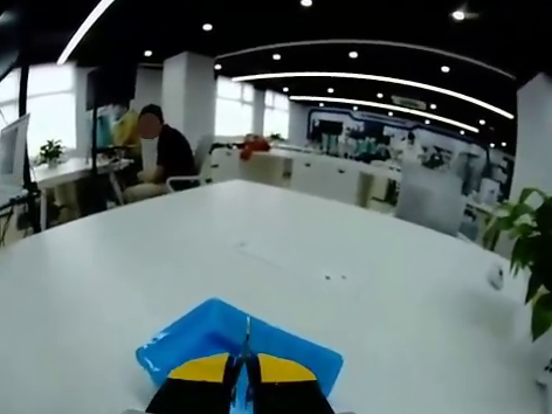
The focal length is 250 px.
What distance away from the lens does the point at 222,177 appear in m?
3.41

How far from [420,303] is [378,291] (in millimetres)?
89

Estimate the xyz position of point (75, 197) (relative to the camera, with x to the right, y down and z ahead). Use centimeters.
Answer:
(-218.6, -17.9, 207.4)

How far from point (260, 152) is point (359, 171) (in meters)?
1.26

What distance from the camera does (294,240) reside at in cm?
58.6

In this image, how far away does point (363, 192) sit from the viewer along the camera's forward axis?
274.0cm

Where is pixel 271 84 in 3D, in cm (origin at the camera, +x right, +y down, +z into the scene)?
(-1.3, -315.4, 582.8)

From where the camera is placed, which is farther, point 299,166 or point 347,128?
point 347,128

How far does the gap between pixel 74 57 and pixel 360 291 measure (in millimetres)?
4901

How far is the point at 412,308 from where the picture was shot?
36.1cm

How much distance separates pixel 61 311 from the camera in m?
0.24

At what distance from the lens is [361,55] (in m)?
3.39

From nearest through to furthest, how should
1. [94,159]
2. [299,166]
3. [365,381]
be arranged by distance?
[365,381] < [94,159] < [299,166]

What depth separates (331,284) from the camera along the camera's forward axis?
1.365 feet

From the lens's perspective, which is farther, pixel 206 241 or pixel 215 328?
pixel 206 241

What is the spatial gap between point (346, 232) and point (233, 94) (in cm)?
557.2

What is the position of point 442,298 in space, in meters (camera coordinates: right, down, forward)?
(0.342, 0.167, 0.388)

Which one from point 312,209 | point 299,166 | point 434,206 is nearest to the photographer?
point 312,209

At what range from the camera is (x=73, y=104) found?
2.85 meters

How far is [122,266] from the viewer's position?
1.279ft

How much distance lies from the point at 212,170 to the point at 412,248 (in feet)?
10.59

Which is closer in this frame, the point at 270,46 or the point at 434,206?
the point at 434,206

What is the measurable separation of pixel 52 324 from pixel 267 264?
0.39 meters
